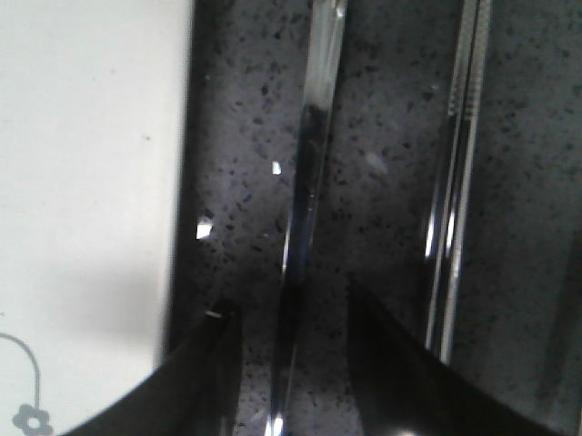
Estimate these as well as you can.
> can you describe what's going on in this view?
it's a close-up looking down at a dark speckled surface with slim, shiny metallic-looking items lying lengthwise on it. a white area with a little line-drawn flower runs down the left side, and blurry dark gripper tips poke in from the bottom.
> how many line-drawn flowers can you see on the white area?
there's one flower, near the bottom left.
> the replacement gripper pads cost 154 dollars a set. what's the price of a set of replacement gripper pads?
154 dollars
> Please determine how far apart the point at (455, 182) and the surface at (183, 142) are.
3.0 inches.
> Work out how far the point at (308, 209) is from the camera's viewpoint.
5.0 inches.
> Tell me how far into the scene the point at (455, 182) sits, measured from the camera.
4.9 inches.
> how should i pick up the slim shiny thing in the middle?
pinch it gently across its narrow width, since it's slim and smooth and could slip.
